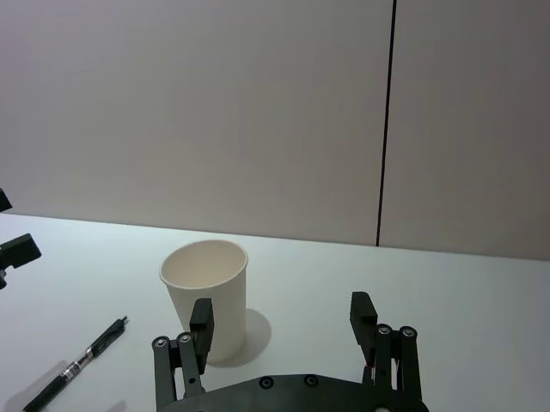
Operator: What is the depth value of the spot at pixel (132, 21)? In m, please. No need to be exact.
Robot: approximately 0.49 metres
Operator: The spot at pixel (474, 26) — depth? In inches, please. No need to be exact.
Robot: approximately 15 inches
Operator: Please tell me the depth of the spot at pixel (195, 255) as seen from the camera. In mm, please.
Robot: approximately 378 millimetres
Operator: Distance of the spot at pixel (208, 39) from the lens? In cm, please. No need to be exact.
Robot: approximately 48 centimetres
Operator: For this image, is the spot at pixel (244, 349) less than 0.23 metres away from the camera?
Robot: no
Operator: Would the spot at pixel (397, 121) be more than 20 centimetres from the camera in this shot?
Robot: yes
